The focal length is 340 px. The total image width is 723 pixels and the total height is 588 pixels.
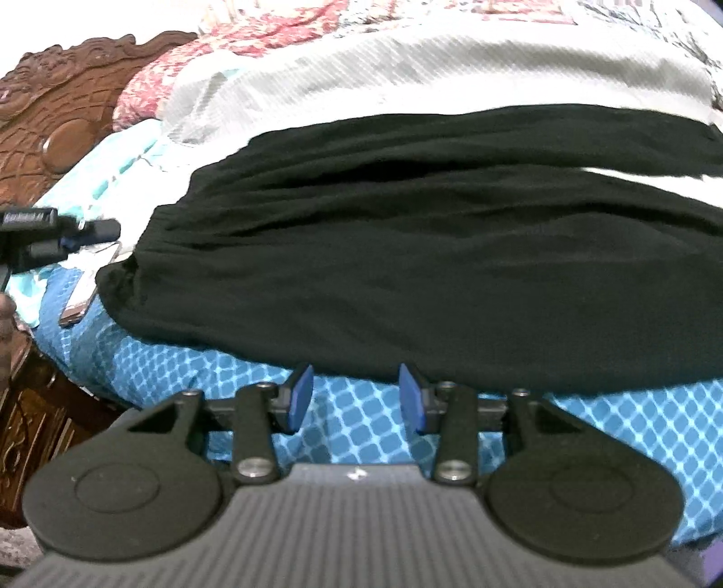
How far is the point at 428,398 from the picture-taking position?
9.7cm

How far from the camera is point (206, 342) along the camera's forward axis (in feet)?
0.763

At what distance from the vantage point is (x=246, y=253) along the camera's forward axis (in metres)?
0.262

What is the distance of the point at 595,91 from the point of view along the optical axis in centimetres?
35.9

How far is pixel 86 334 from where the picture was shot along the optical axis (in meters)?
0.292

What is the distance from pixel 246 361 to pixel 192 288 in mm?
85

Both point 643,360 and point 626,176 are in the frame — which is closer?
point 643,360

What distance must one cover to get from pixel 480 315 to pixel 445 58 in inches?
20.41

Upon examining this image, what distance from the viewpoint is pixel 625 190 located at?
0.209 m

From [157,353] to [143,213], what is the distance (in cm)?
31.5

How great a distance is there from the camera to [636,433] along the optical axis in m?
0.122

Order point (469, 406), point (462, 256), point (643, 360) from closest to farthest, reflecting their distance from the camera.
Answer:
point (469, 406) → point (643, 360) → point (462, 256)

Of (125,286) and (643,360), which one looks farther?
(125,286)

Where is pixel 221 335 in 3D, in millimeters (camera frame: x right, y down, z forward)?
(-98, 28, 224)

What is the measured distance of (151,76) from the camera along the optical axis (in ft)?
2.213

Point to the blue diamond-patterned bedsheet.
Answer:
(610, 430)

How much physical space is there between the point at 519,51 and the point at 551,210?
409 millimetres

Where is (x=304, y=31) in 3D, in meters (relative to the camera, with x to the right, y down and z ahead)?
(-0.160, -0.759, 0.749)
